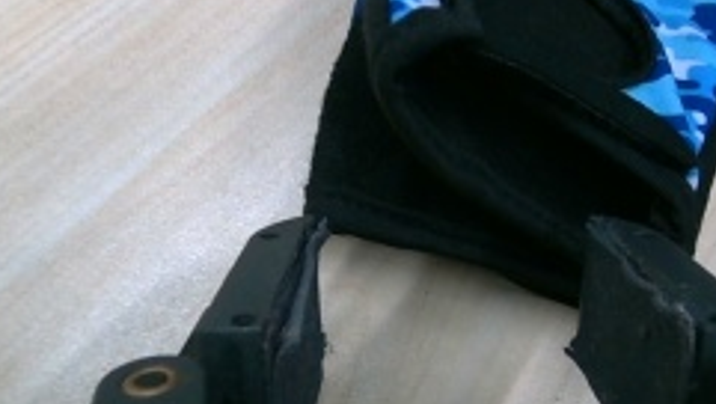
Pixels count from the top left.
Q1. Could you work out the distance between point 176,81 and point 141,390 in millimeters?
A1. Estimated: 86 mm.

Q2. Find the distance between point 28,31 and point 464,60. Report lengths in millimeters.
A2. They're about 93 mm apart.

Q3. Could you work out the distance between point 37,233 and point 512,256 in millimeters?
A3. That's roughly 84 mm.

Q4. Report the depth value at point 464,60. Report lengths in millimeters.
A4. The depth is 100 mm.

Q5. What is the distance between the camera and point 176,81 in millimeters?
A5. 137 mm.

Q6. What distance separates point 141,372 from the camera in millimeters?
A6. That's 67 mm.

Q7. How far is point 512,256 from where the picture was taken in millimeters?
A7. Roughly 114 mm.

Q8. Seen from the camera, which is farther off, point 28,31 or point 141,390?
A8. Point 28,31 is farther.

